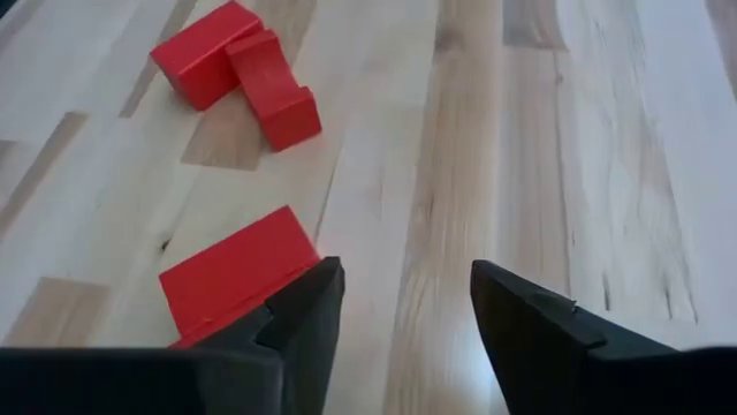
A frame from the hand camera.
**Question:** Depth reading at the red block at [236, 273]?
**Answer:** approx. 0.150 m

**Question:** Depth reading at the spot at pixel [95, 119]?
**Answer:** approx. 0.229 m

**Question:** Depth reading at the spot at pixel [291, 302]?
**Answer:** approx. 0.076 m

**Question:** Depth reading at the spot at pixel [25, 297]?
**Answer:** approx. 0.181 m

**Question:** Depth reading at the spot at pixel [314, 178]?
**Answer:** approx. 0.204 m

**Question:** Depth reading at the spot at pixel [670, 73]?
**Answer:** approx. 0.224 m

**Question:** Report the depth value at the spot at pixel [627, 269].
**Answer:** approx. 0.173 m

